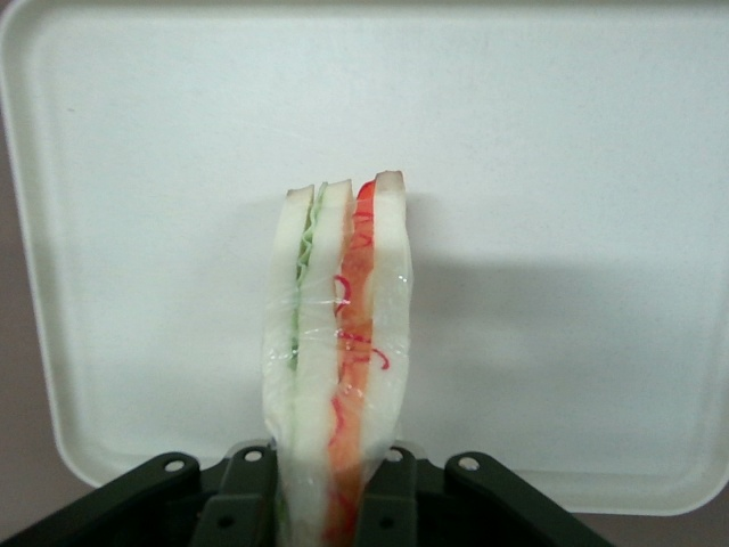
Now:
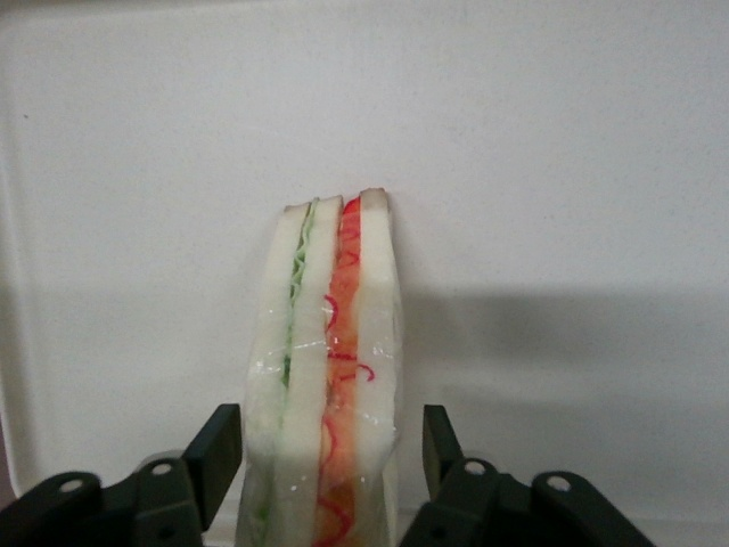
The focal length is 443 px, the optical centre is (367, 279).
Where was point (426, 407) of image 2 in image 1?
on the gripper
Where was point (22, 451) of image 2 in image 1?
[66, 416]
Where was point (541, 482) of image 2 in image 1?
on the gripper
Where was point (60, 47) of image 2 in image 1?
[111, 49]
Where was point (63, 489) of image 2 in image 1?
on the gripper
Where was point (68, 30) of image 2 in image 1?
[119, 33]
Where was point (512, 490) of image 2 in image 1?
on the gripper
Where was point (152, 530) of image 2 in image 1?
on the gripper
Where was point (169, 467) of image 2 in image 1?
on the gripper
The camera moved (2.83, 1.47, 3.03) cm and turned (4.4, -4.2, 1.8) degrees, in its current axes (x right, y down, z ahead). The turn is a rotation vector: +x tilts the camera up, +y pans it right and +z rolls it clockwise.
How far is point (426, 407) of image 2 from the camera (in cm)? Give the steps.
In image 1: it moves with the camera, so can't triangulate
Depth: about 14.9 cm
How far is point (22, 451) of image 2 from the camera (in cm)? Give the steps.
In image 1: (66, 416)
Lens distortion: small
Without the rotation = (66, 416) rotated by (-4.4, 4.2, -1.8) degrees = (109, 456)
Shift in x = 109 - 22 = 87 px
Pixels from centre = 109 - 367 = -258 px
Depth = (focal length * move right - pixels from centre * move ahead) / shift = (443 * 2.83 - (-258) * 3.03) / 87 = (1253.69 - (-781.74)) / 87 = 2035.43 / 87 = 23.4 cm
